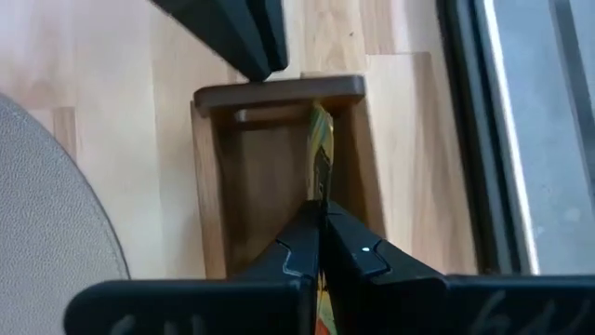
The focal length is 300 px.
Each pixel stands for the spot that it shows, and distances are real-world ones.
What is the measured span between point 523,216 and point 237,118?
17.4 centimetres

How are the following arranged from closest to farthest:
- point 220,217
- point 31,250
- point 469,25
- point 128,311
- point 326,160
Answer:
point 128,311
point 326,160
point 220,217
point 31,250
point 469,25

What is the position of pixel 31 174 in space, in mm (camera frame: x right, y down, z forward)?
(-145, 4, 165)

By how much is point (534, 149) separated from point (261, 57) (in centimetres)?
130.2

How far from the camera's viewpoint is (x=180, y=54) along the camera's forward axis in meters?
0.181

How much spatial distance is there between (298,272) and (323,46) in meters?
0.163

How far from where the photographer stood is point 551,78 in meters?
1.104

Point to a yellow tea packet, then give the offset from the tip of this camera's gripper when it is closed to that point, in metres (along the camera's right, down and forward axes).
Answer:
[320, 153], offset (-0.002, -0.023, 0.001)

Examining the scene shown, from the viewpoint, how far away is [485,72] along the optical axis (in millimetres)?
183

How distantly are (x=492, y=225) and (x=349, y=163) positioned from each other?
102 mm

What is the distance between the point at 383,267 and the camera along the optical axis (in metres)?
0.062

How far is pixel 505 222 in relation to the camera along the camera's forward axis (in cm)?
17.4

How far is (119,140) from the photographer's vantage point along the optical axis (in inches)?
6.77

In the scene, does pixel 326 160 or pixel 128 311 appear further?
pixel 326 160

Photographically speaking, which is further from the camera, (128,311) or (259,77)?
(259,77)

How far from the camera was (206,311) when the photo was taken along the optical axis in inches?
1.34

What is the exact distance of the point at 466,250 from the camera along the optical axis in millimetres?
186

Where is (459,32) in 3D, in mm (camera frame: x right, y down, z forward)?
(102, -84, 187)
